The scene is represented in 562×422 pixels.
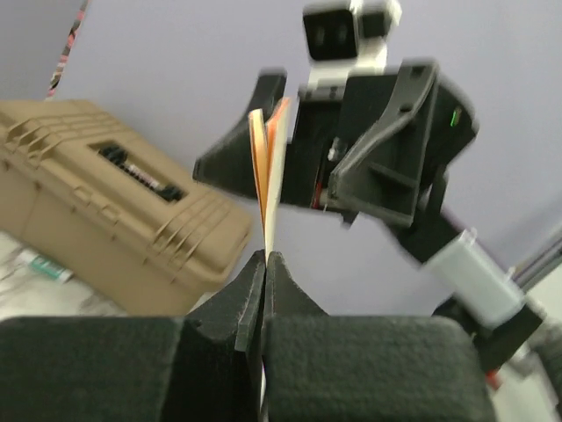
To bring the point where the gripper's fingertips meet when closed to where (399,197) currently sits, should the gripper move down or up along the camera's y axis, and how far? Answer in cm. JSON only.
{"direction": "up", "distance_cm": 2.9}

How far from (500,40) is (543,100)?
0.134m

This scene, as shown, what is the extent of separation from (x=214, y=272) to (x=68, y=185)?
0.829 feet

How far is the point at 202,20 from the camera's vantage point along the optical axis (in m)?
0.654

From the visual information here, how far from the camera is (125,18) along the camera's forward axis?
0.679m

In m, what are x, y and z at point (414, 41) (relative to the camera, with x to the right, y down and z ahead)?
(0.231, -0.307, 0.605)

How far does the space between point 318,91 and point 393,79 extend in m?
0.058

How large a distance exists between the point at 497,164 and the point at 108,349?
0.762 m

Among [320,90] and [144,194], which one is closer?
[320,90]

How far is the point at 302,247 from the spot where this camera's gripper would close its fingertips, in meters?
0.642

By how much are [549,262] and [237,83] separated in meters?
0.711

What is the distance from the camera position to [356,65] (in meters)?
0.256

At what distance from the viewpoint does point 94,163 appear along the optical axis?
0.529 meters

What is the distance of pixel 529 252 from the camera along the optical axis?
2.305 feet

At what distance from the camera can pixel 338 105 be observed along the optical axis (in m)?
0.254

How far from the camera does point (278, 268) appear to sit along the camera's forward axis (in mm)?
121

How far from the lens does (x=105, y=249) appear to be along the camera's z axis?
1.828 ft

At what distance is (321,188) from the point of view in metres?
0.250

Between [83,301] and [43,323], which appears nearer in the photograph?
[43,323]

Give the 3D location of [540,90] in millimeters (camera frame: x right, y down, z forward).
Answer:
(452, -219, 599)

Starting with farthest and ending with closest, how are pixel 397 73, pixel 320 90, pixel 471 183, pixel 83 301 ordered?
pixel 471 183 > pixel 83 301 > pixel 320 90 > pixel 397 73

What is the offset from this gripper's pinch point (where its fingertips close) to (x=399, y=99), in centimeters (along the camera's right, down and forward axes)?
(7.5, -8.6, 5.2)

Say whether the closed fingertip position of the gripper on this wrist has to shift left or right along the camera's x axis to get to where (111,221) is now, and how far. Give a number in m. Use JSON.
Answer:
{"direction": "left", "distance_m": 0.253}

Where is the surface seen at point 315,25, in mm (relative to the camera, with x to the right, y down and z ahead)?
(24, -140, 254)

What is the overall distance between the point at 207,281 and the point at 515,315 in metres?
0.415

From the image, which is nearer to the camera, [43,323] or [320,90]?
[43,323]

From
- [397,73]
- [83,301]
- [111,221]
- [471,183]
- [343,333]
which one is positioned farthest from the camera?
[471,183]
